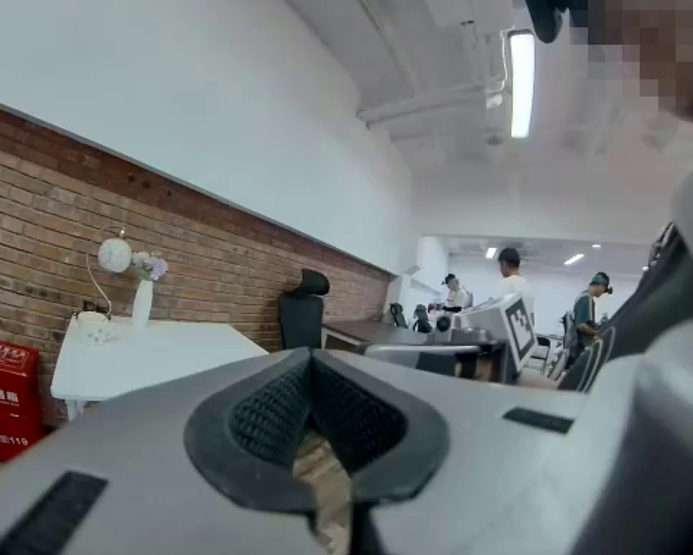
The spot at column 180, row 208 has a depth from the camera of 0.848 meters.
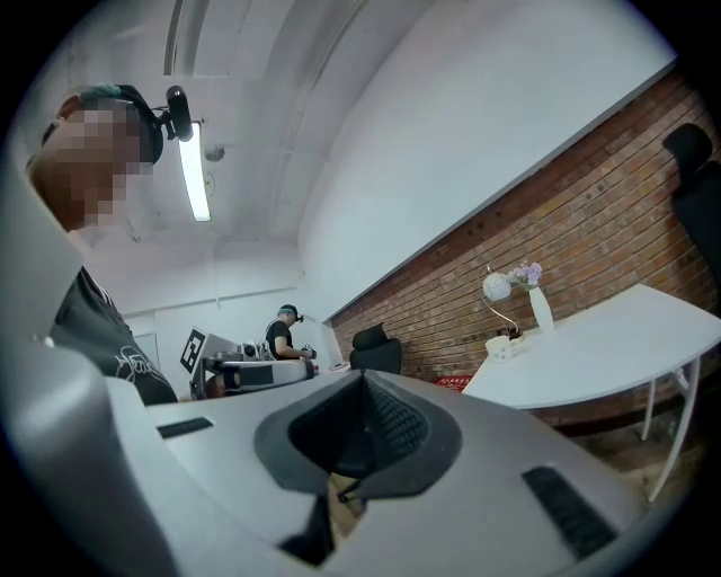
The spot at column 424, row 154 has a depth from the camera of 0.862 meters.
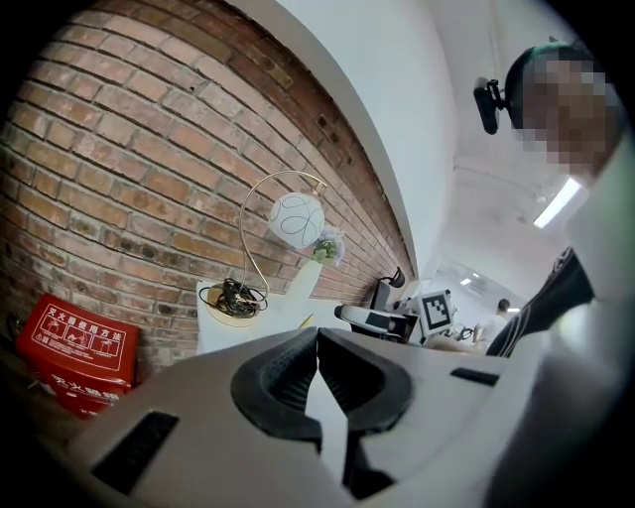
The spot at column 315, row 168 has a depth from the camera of 0.475 meters.
